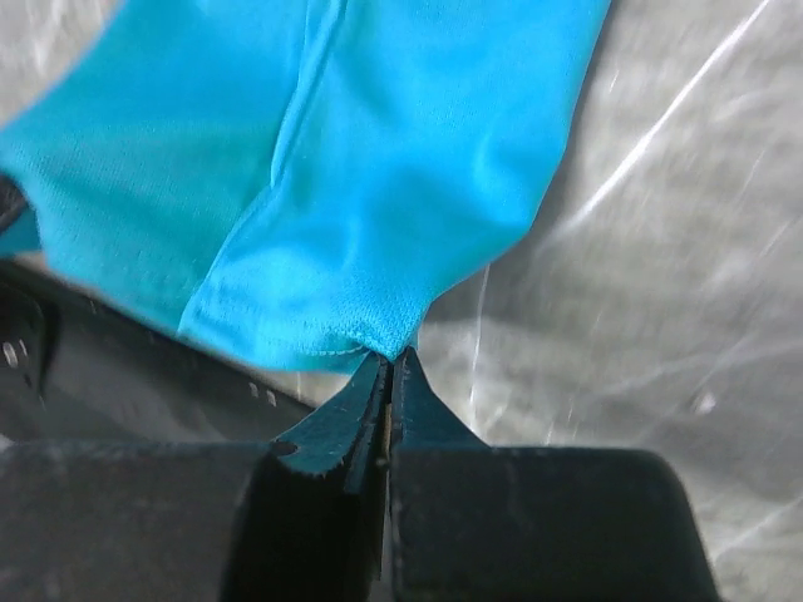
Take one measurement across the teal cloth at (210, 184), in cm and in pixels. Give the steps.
True size: about 18.3 cm
Opposite edges: (19, 184), (547, 184)
Size in pixels = 547 - 19 = 528 px
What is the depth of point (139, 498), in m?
0.032
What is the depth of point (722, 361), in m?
0.176
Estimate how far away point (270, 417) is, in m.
0.255
